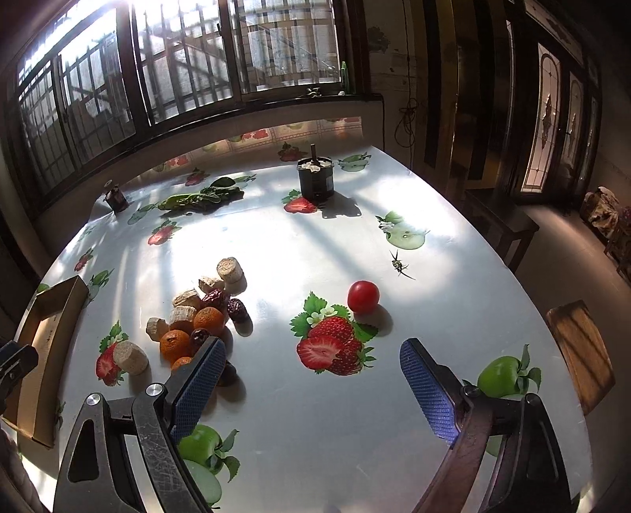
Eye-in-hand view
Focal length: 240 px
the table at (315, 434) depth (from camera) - 15 centimetres
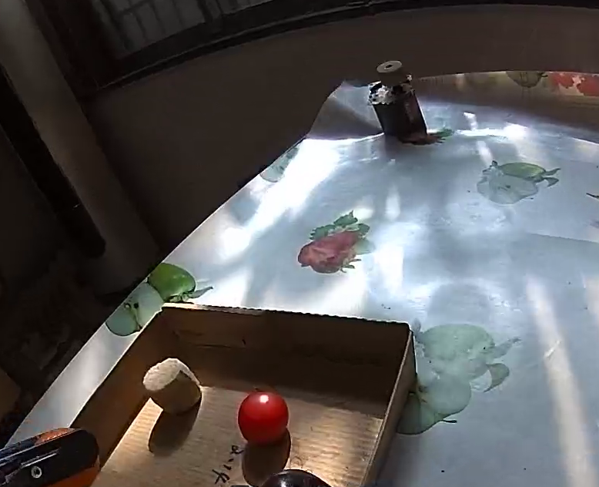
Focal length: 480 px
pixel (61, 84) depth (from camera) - 166 centimetres
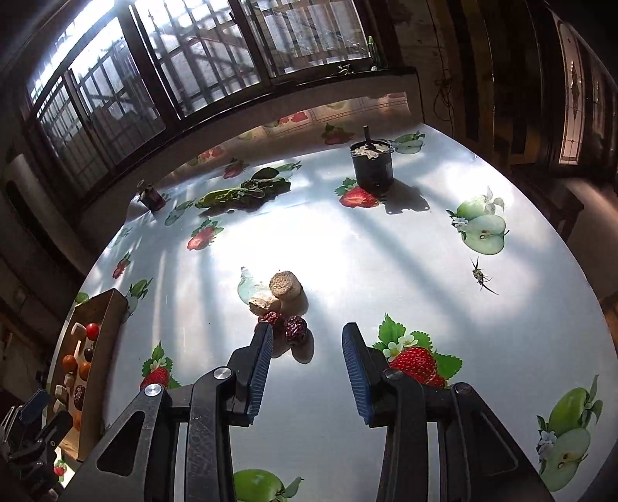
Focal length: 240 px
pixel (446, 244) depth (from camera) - 22 centimetres
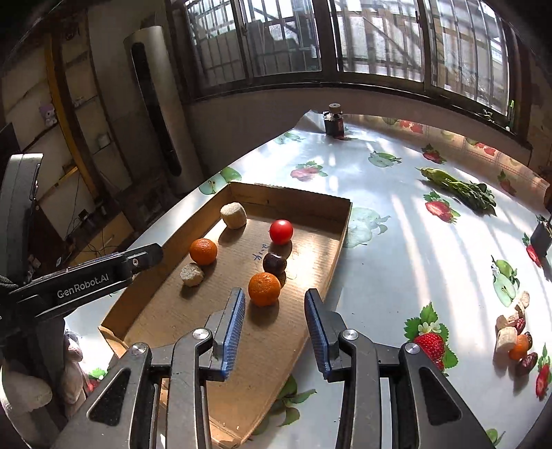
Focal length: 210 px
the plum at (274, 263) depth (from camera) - 23 centimetres
